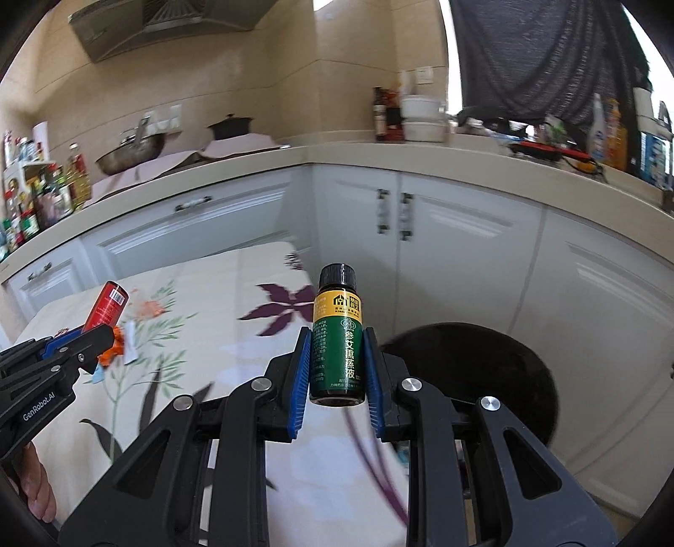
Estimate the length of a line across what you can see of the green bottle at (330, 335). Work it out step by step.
Physical size ≈ 2.1 cm
Opposite edges: (312, 335), (362, 335)
Apparent size = 362 - 312 = 50 px
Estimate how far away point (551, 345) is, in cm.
37.4
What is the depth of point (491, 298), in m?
0.480
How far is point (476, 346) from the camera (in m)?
0.363
